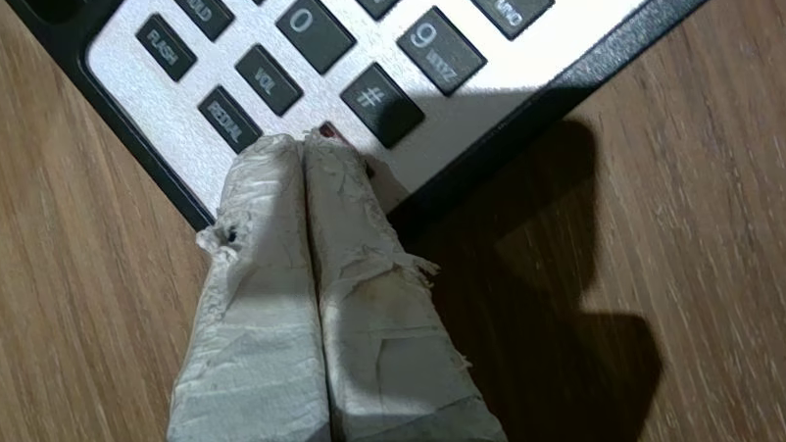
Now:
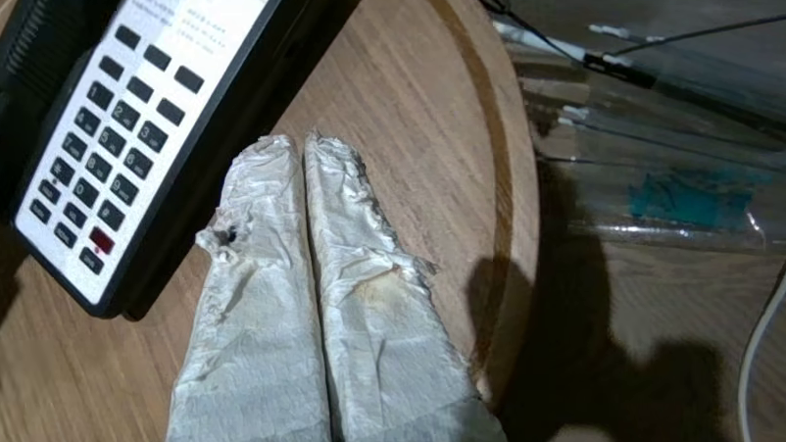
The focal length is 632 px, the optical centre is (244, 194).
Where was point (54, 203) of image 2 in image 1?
[211, 38]
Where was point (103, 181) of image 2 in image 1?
[378, 18]
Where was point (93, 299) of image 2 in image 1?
hidden
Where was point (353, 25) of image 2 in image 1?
out of view
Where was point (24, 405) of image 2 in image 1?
[42, 394]
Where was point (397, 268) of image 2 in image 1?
on the gripper
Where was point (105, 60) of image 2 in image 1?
out of view
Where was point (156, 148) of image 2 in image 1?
out of view
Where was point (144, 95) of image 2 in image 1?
out of view
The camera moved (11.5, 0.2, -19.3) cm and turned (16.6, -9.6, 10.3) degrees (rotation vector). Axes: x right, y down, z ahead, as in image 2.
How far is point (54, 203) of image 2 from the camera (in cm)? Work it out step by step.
In image 1: (211, 38)
Lens distortion: small
Corrected for the turn = (211, 38) rotated by (-16.6, 9.6, -10.3) degrees = (306, 222)
Shift in x = 306 - 54 = 252 px
Pixels from centre = 306 - 244 = 62 px
Depth = (focal length * move right - pixels from centre * move ahead) / shift = (632 * 11.5 - 62 * (-19.3)) / 252 = (7268 - (-1196.6)) / 252 = 8464.6 / 252 = 33.6 cm
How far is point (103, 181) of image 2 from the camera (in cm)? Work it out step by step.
In image 1: (378, 18)
Lens distortion: small
Corrected for the turn = (378, 18) rotated by (-16.6, 9.6, -10.3) degrees = (467, 171)
Shift in x = 467 - 103 = 364 px
Pixels from centre = 467 - 244 = 223 px
Depth = (focal length * move right - pixels from centre * move ahead) / shift = (632 * 11.5 - 223 * (-19.3)) / 364 = (7268 - (-4303.9)) / 364 = 11571.9 / 364 = 31.8 cm
